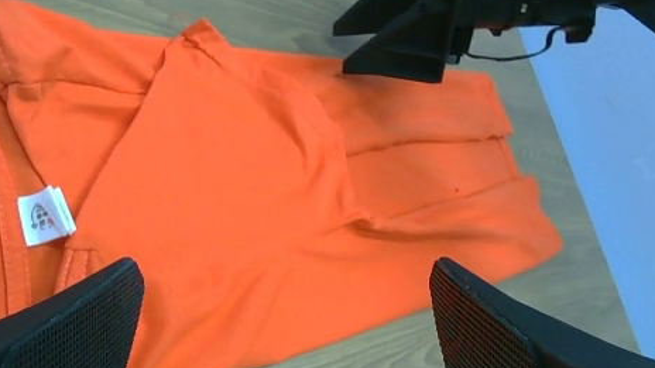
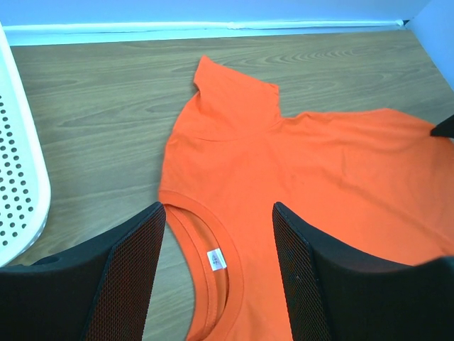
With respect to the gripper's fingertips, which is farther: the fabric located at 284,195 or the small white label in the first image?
the fabric
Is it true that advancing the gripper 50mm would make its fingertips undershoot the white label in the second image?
yes
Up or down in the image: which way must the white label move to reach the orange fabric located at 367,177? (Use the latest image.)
up
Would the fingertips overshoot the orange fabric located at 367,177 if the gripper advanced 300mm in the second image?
yes
